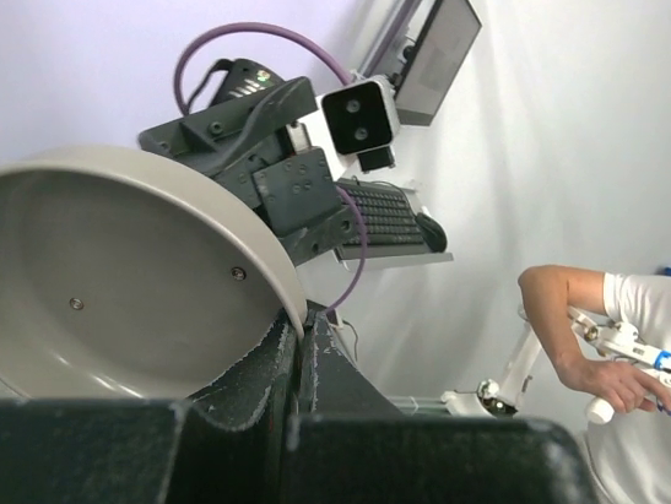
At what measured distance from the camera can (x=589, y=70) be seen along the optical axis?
1156 millimetres

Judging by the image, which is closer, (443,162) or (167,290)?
(167,290)

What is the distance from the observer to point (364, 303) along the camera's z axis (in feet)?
4.421

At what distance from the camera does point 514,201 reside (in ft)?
4.397

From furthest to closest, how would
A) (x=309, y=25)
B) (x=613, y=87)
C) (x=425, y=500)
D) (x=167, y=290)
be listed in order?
1. (x=613, y=87)
2. (x=309, y=25)
3. (x=167, y=290)
4. (x=425, y=500)

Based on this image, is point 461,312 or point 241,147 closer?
point 241,147

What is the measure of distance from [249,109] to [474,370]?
173.5 centimetres

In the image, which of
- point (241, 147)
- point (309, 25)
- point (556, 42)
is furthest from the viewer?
point (556, 42)

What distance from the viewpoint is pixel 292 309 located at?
12.4 cm

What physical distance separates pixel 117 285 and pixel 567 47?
3.925 feet

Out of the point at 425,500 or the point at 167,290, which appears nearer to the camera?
the point at 425,500

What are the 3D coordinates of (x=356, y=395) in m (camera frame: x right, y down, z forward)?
(0.004, 0.025, 0.082)

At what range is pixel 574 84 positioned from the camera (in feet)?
3.814

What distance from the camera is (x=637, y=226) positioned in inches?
65.78

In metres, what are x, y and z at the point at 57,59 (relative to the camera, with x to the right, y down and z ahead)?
(-0.382, -0.264, 0.649)

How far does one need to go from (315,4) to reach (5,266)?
71.5 cm

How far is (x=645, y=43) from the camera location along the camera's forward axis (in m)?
1.173

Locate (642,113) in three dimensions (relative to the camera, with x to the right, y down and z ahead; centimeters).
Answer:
(83.5, -37.7, 132.2)

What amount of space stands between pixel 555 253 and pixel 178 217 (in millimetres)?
1625

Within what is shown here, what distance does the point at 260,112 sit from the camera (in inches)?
9.77

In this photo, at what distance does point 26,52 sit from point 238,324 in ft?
2.193

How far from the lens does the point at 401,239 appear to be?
97.1 centimetres

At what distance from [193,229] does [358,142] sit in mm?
203
